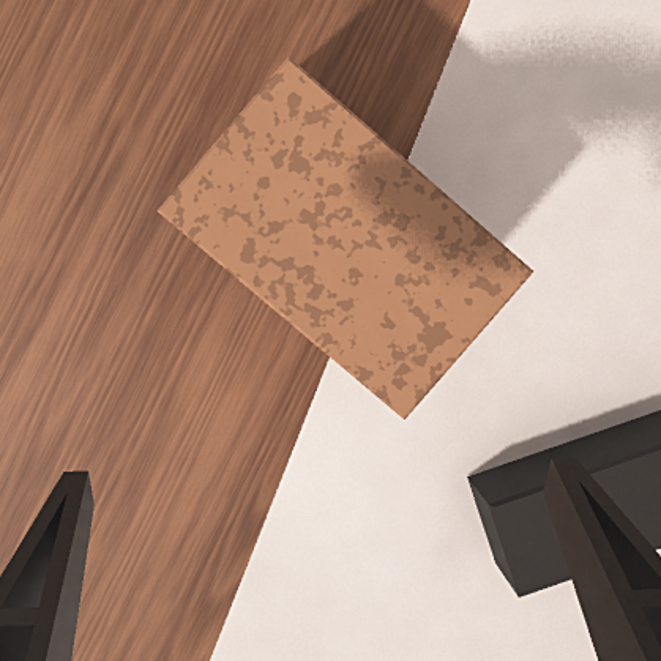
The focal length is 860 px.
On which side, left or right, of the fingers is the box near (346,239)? right
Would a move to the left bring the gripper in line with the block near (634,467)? no
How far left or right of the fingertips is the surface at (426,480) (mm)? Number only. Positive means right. 51
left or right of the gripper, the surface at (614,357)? right
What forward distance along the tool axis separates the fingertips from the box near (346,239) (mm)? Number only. 97
